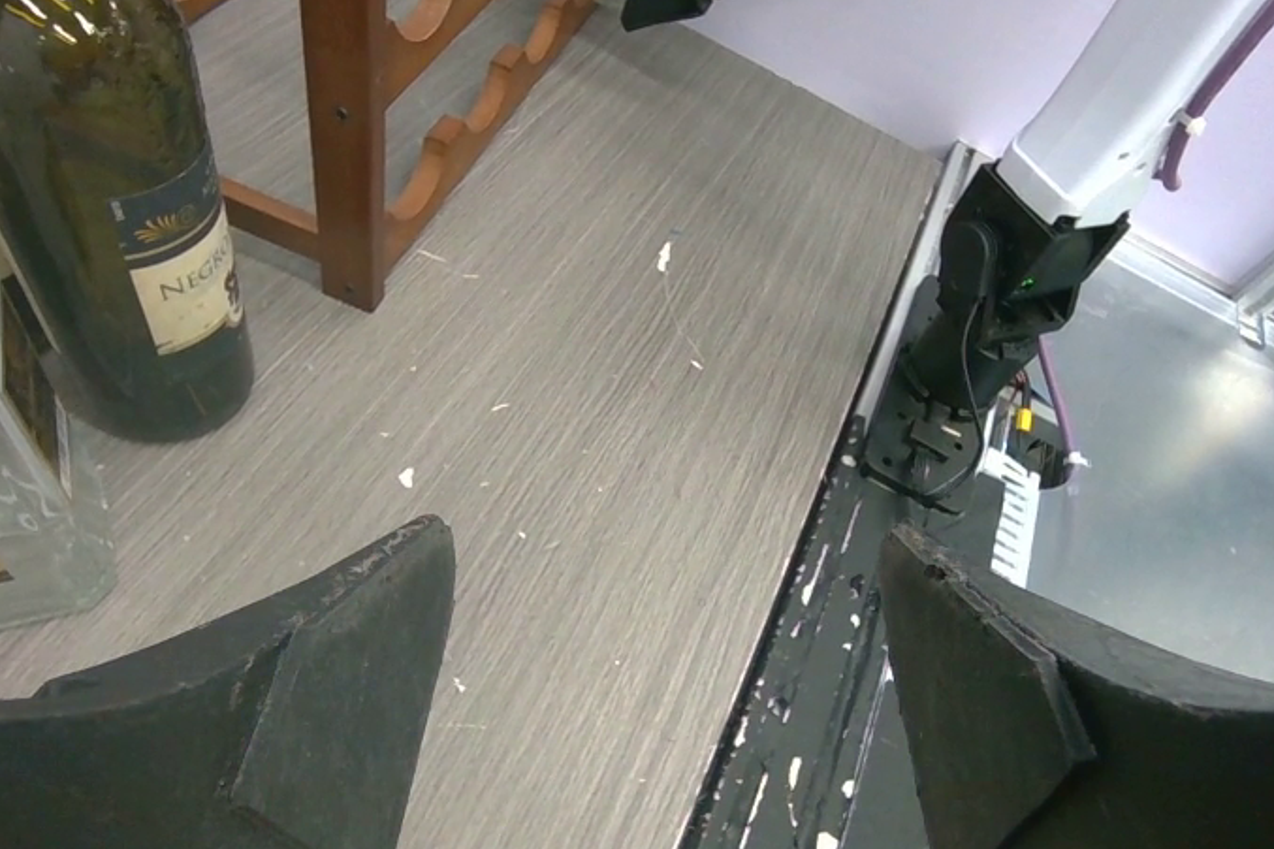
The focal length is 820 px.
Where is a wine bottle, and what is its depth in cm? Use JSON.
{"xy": [53, 63], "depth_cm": 23.1}
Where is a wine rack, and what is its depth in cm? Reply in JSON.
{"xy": [364, 48], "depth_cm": 32.8}
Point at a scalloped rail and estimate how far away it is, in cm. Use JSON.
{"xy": [458, 138], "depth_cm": 49.4}
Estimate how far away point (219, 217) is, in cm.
31.1
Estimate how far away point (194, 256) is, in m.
0.304
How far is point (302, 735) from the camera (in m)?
0.091
